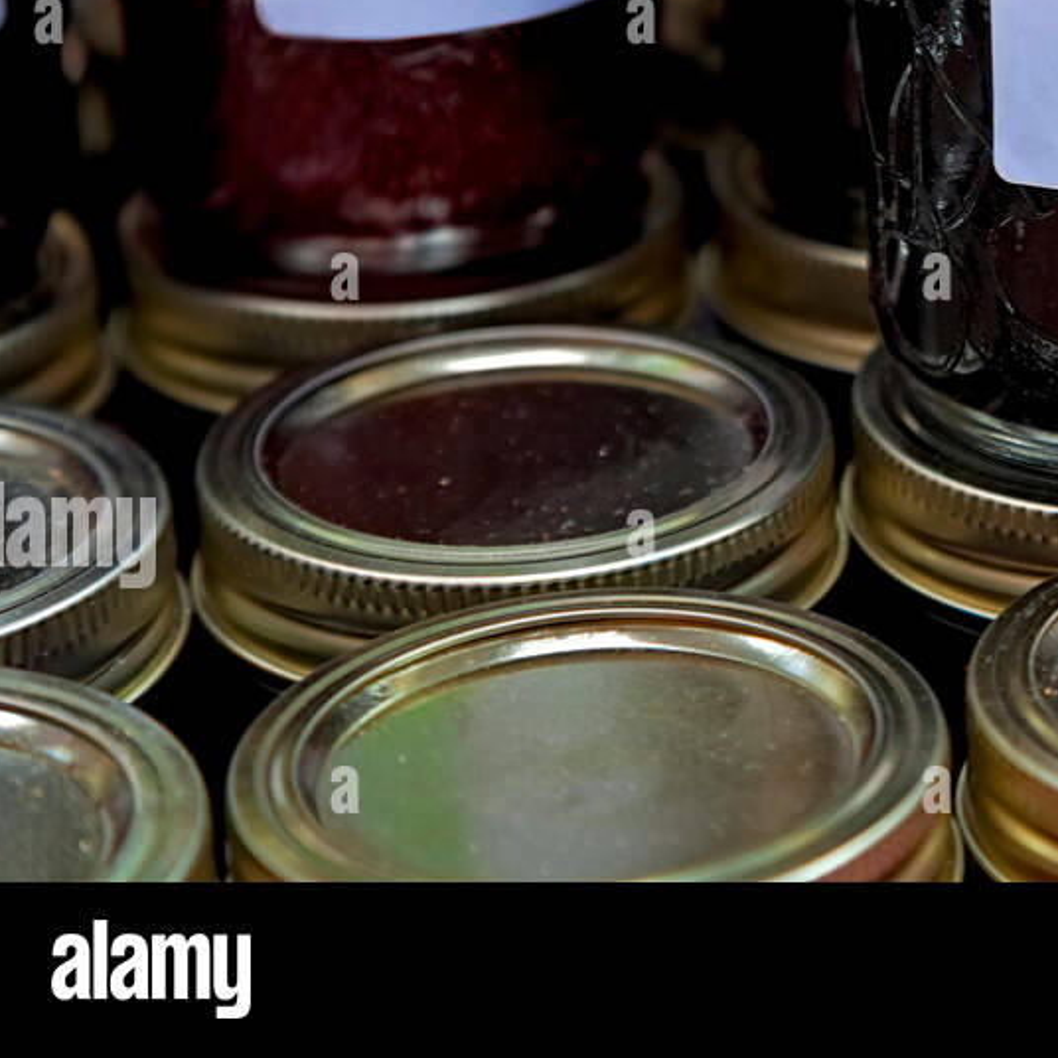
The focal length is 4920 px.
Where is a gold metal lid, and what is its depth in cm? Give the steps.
Position in the image: (603, 751)
Endpoints: (233, 760), (946, 745)
Apparent size = √((946 − 233)² + (760 − 745)²) = 713 px
Actual size ≈ 7.6 cm
Depth = focal length × actual size ÷ apparent size = 4920 × 7.6 ÷ 713 = 52.4 cm
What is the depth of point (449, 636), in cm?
53.7
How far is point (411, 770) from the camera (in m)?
0.519
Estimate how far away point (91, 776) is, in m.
0.516
